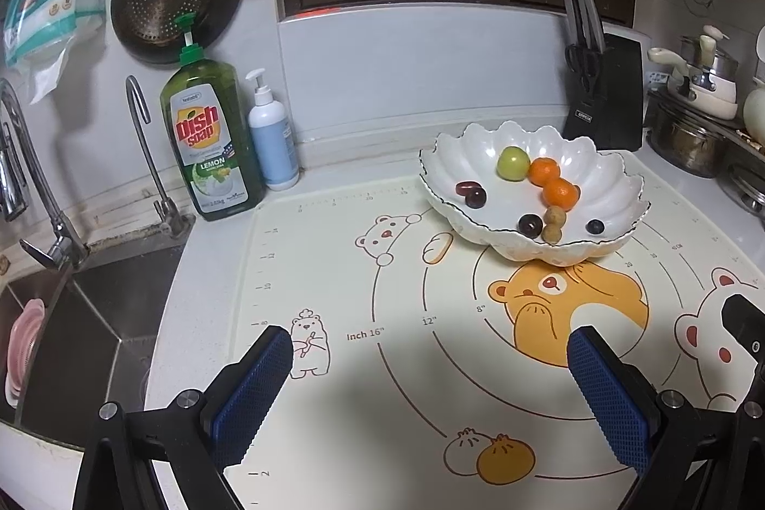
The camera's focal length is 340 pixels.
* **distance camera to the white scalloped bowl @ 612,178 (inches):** 16.1
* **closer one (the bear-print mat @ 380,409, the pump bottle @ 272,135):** bear-print mat
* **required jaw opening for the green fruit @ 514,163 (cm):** 4.6
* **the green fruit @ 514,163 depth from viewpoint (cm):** 44.8
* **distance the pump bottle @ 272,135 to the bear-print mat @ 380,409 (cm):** 38.0
